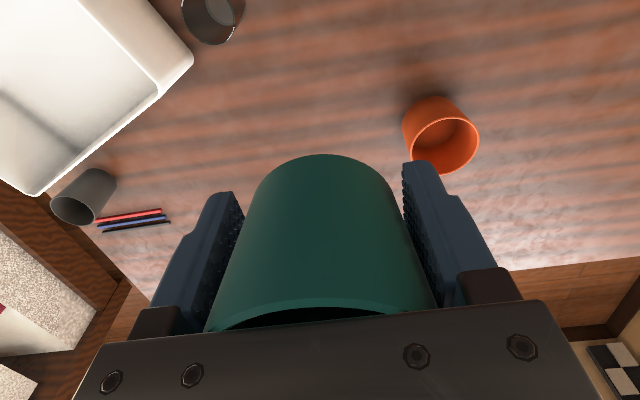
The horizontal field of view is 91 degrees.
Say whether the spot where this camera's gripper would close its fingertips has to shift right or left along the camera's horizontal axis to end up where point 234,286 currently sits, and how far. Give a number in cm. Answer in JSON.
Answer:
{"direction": "left", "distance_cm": 2.2}

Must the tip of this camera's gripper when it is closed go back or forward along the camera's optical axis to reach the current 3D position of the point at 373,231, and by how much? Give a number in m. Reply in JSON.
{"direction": "back", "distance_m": 0.049}

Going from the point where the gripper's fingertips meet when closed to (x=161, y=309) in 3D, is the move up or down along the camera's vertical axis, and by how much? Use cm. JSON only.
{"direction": "down", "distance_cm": 2.3}

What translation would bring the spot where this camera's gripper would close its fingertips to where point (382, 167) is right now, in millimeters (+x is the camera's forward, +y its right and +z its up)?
(465, 115, 66)

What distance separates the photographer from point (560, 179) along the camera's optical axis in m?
0.614

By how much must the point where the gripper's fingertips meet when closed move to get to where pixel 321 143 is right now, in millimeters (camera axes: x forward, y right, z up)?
(432, 1, 105)

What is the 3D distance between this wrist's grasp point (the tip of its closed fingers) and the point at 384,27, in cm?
41.0

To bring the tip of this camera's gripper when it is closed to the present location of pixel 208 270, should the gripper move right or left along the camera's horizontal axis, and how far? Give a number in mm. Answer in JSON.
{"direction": "left", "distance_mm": 35}

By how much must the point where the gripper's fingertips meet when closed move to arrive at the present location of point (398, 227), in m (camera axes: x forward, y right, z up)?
(-0.038, 0.021, -0.003)

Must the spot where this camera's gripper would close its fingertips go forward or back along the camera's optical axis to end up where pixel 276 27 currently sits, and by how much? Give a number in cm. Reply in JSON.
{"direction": "forward", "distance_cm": 31.5}

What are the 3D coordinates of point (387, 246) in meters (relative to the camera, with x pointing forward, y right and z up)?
(0.080, 0.017, -0.012)

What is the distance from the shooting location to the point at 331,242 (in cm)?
7.5

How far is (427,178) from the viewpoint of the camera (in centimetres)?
10.4

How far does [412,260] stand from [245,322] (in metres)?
0.059

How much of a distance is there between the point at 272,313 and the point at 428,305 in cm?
6.5

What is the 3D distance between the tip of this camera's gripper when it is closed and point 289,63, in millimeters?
407

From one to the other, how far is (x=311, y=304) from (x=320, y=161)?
0.056 metres

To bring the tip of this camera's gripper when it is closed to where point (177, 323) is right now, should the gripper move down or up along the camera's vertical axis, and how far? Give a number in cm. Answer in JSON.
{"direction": "down", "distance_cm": 2.7}

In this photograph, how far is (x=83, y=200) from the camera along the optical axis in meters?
0.535

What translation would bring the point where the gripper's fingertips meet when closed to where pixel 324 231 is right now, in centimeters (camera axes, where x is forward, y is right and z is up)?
(-5.3, 0.0, -0.2)
